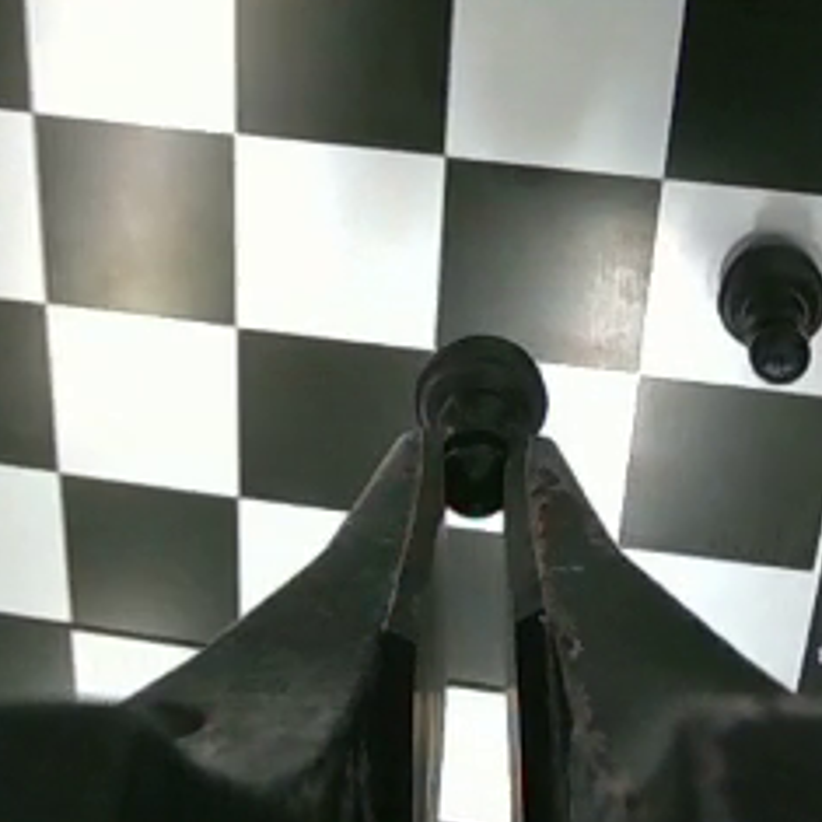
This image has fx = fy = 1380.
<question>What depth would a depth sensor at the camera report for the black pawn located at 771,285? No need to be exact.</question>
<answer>19 centimetres</answer>
